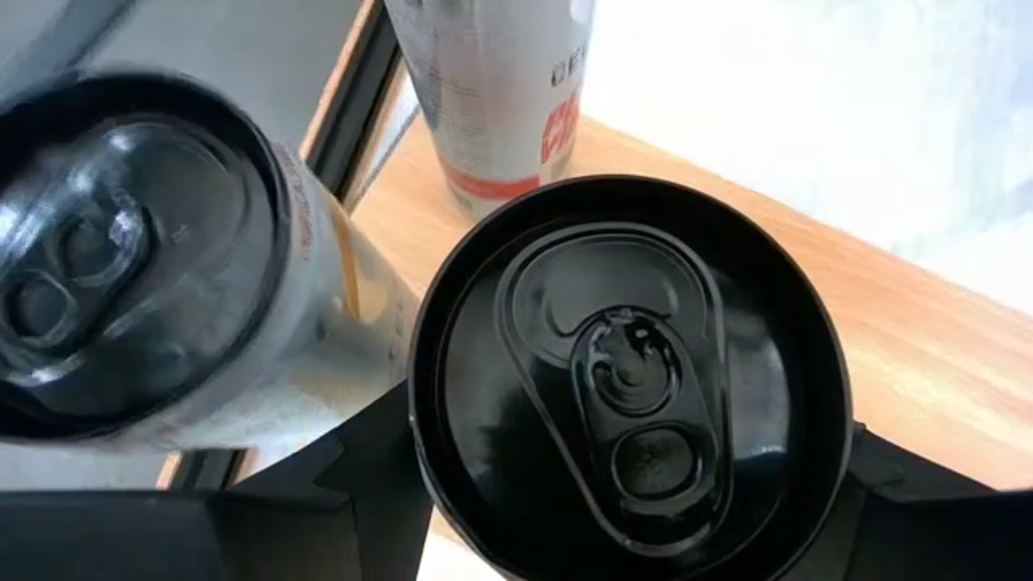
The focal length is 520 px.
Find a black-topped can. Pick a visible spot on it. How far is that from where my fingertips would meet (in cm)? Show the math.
Where the fingertips would meet: pixel (569, 386), depth: about 11.0 cm
Black-topped can: pixel (630, 389), depth: about 7.6 cm
Ahead = object depth - fingertip depth = 7.6 - 11.0 = -3.4 cm
Right of the fingertips: about 0.6 cm
Down from the fingertips: about -0.5 cm
Total distance = sqrt(ahead^2 + right^2 + down^2) = sqrt((-3.4)^2 + 0.6^2 + (-0.5)^2) = 3.5 cm
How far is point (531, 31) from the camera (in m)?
0.122
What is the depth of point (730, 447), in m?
0.075
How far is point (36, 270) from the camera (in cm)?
7.0
